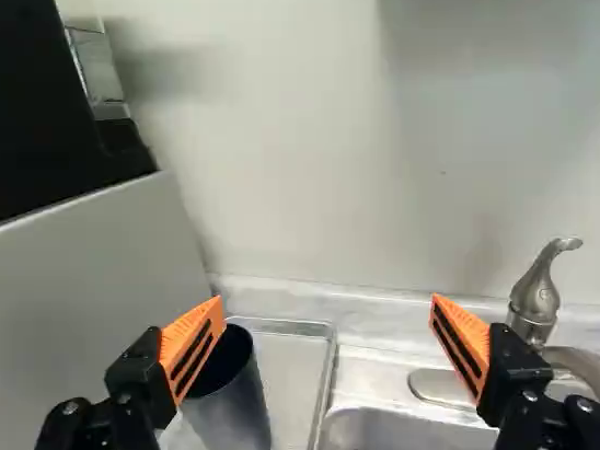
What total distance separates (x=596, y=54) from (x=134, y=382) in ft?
1.606

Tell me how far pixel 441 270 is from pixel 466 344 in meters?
0.324

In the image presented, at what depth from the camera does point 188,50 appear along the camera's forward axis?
39.5 centimetres

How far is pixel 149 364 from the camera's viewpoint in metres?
0.113

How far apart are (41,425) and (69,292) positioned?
0.124m

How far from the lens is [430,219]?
38.1 centimetres

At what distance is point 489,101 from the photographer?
1.005ft

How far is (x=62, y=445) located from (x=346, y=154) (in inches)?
14.73

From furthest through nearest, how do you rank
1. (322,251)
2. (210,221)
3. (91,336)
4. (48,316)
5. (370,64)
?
(210,221) → (322,251) → (370,64) → (91,336) → (48,316)

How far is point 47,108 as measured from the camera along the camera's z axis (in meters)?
0.274

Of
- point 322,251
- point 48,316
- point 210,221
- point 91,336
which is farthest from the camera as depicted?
point 210,221

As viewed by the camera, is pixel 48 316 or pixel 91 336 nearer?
pixel 48 316

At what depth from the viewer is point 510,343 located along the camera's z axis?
0.343 feet

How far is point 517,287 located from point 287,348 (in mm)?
372

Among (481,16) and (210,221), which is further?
(210,221)

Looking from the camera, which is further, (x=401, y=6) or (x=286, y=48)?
(x=286, y=48)

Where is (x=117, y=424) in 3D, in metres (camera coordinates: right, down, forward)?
(-0.067, 0.073, 0.096)

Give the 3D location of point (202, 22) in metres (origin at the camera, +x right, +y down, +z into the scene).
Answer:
(-0.128, -0.268, 0.374)

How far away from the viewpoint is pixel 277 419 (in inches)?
13.98

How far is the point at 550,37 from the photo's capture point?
267mm

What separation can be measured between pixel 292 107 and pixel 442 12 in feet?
0.675

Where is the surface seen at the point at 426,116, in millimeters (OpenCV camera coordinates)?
(164, -140, 333)

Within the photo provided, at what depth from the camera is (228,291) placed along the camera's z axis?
529mm
